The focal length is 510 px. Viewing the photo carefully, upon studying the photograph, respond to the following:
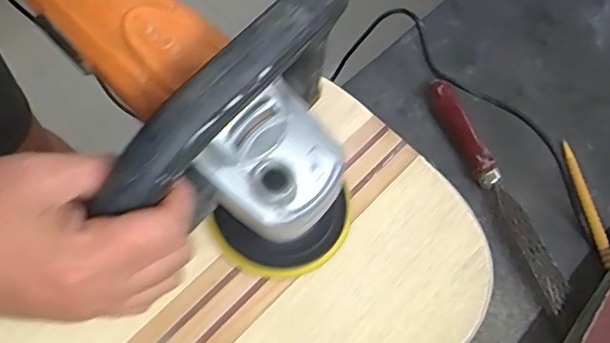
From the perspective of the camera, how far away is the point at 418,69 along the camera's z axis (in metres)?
0.550

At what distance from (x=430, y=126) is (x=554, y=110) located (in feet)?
0.482

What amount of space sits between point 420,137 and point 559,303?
0.652ft

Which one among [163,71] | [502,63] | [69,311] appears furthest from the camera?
[502,63]

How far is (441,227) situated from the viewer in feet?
1.432

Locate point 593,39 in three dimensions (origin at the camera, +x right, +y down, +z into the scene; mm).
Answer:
(338, -154, 594)

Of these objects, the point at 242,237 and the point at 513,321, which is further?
the point at 513,321

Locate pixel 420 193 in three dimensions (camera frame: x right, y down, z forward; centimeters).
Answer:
(10.2, 1.9, 44.9)

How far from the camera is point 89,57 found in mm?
342

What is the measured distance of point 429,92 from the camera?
0.526 metres

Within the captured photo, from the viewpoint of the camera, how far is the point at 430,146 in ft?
1.687

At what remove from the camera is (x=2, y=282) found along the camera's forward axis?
9.13 inches

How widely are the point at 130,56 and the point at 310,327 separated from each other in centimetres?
23.8

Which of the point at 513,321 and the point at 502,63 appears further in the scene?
the point at 502,63

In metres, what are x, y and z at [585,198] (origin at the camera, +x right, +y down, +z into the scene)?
(0.274, 0.027, 0.496)

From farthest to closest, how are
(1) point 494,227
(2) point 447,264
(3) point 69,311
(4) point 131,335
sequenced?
(1) point 494,227, (2) point 447,264, (4) point 131,335, (3) point 69,311

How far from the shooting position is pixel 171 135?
0.810ft

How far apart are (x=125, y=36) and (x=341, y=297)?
25.0 centimetres

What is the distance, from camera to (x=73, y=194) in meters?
0.256

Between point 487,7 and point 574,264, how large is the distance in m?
0.304

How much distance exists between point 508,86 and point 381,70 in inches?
5.60

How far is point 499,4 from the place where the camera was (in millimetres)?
596

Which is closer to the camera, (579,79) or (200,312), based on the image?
(200,312)
